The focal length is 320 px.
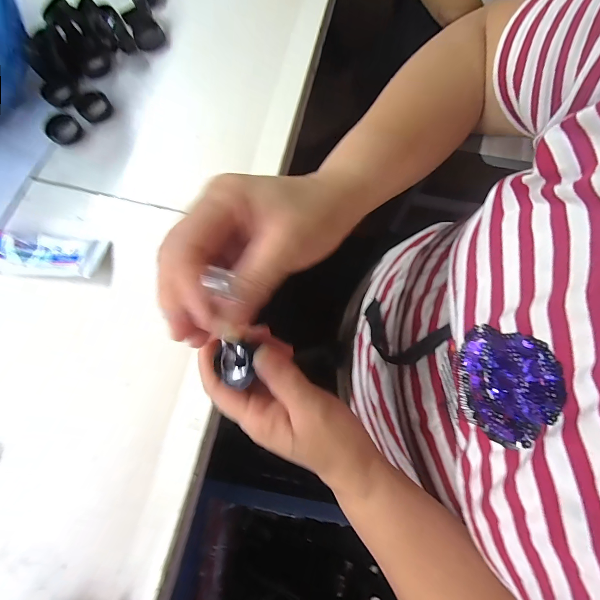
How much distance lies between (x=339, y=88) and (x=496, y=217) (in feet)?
2.226

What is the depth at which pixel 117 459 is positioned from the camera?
23.9cm

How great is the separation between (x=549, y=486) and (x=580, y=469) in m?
0.017

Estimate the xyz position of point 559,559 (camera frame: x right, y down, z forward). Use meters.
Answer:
(0.127, 0.127, 0.156)

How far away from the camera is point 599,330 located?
0.535 ft

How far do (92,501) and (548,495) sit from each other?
29.3 centimetres

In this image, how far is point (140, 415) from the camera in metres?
0.246

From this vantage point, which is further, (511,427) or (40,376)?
(40,376)

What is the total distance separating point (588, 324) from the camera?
0.545 ft

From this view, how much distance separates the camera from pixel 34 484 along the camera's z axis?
0.237m

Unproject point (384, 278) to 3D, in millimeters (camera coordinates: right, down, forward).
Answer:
(99, -25, 370)

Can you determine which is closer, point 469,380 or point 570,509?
point 570,509

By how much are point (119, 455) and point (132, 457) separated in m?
0.011

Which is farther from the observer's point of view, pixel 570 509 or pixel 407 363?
pixel 407 363

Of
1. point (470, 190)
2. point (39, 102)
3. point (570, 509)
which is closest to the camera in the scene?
point (570, 509)

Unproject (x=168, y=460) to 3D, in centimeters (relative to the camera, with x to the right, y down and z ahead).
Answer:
(-9.8, 11.9, 23.6)

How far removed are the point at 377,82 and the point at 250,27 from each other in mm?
484

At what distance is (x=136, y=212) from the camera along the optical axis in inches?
10.95

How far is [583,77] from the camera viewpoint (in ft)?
0.597

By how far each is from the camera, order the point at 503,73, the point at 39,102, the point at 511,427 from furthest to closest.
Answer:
the point at 39,102 > the point at 503,73 > the point at 511,427

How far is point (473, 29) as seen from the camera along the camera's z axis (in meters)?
0.243

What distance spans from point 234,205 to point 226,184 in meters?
0.012

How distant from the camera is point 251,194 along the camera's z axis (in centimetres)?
15.7
